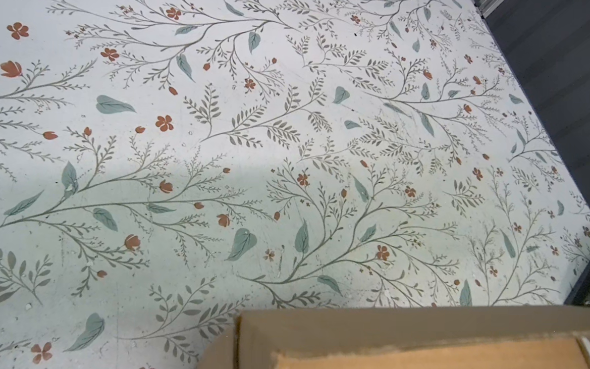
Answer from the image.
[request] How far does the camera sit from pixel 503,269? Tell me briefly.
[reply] Around 42.2 cm.
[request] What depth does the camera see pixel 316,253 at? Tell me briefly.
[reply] Maybe 31.4 cm.
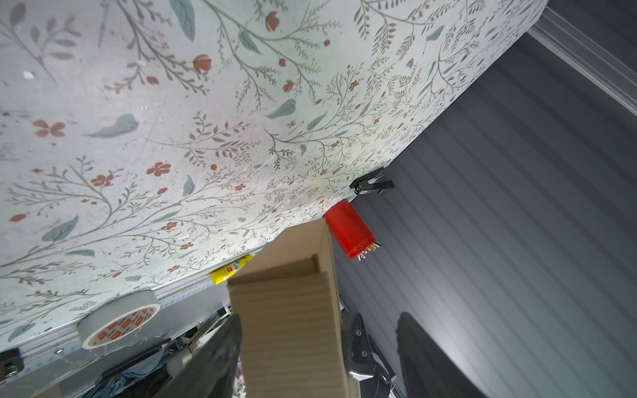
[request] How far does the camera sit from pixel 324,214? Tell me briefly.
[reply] Around 70.5 cm.
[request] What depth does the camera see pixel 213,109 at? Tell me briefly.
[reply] Maybe 17.2 cm.
